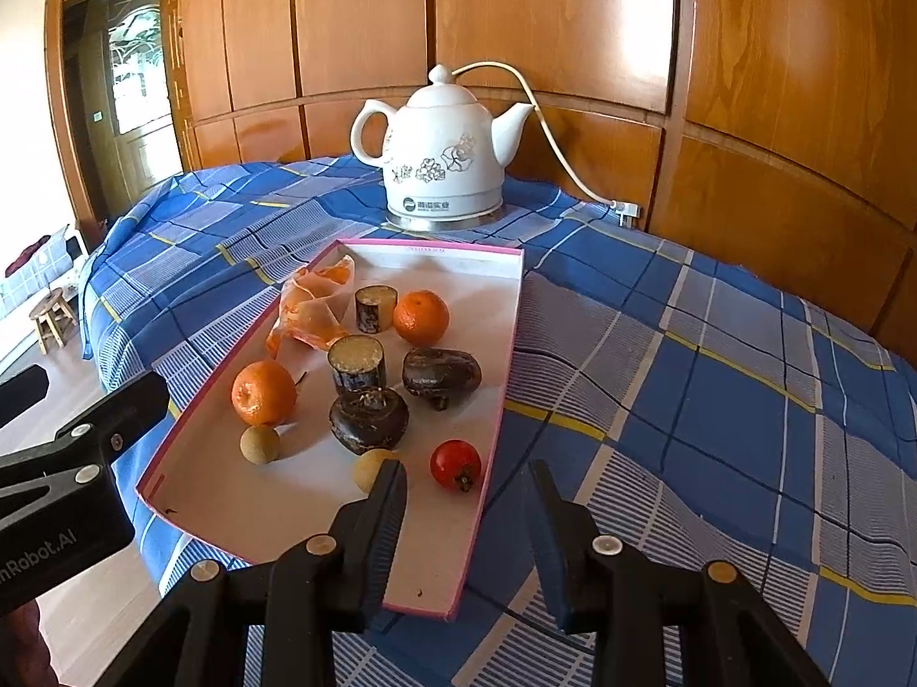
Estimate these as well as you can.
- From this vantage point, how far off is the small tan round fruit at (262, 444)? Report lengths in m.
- Maybe 0.199 metres.
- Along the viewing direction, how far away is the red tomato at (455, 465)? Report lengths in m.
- About 0.189 metres from the camera.
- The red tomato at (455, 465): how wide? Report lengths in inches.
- Just about 1.0 inches.
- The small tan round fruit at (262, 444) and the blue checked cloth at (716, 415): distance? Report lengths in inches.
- About 11.8 inches, straight-line.
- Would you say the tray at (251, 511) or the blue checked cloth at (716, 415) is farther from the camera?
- My answer is the blue checked cloth.
